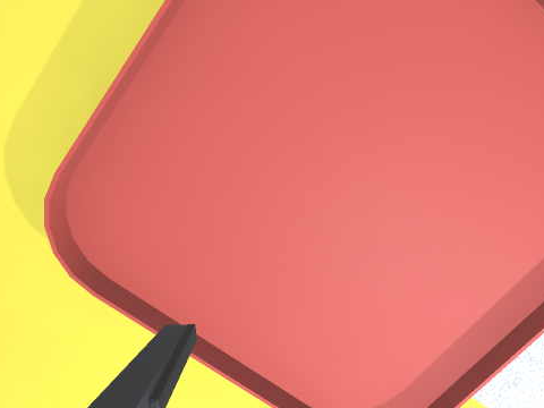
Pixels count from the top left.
Does the ray from the fingers go within 20 mm of the tray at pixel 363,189? yes
Along the approach vector, what's the offset from the TCP to the tray? I need it in mm. About 104 mm along the axis.
You're looking through the wrist camera. How would you move to aim straight at pixel 59,3? I need it in mm. That's 133 mm to the left and 93 mm up.
Across and up/down, how far is pixel 392,406 from where the TCP is pointing? I need it in mm. I'd say 22 mm to the right and 124 mm down.
Before approaching pixel 511,78, how far must I move horizontally and vertically to be lined up? I need it in mm. The offset is 68 mm to the right and 62 mm up.
